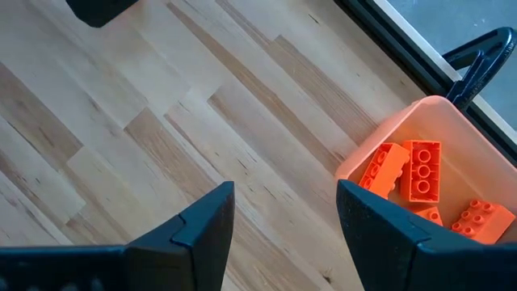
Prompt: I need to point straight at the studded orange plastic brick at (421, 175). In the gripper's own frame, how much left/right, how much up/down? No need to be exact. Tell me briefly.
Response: Move 0.16 metres right and 0.07 metres down.

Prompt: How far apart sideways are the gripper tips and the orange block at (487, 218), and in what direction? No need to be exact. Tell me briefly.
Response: Just about 0.22 metres right.

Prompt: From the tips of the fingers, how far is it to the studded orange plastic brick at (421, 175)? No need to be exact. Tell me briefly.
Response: It measures 0.23 metres.

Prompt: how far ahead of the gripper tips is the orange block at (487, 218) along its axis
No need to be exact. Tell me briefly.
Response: Approx. 0.13 metres.

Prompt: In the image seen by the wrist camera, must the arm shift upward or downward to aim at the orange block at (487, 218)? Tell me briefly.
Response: The gripper should go down.

